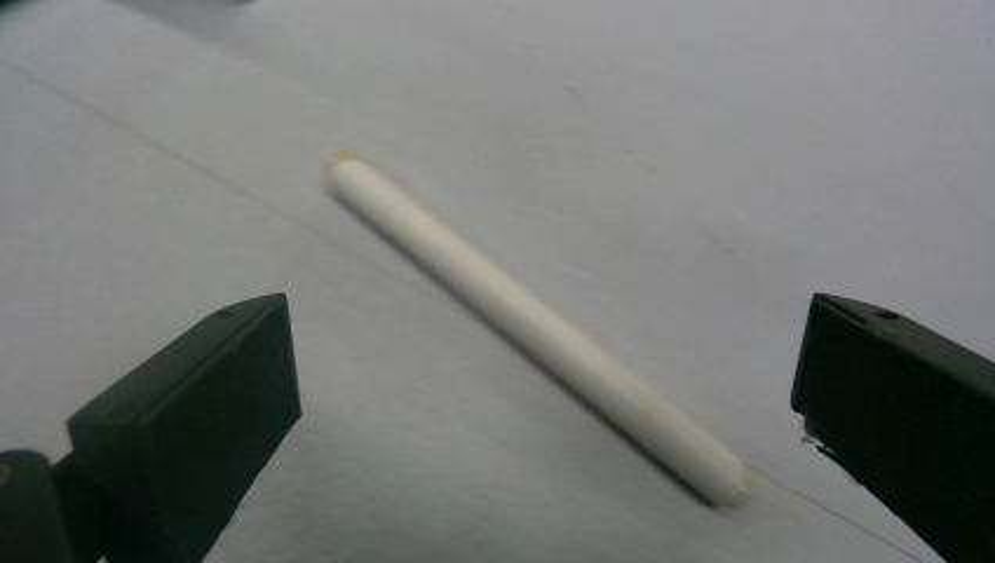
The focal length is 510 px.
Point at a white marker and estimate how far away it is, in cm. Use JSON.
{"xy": [709, 467], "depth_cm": 12.4}
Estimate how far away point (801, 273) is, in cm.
15.1
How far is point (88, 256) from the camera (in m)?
0.16
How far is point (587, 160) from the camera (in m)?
0.17
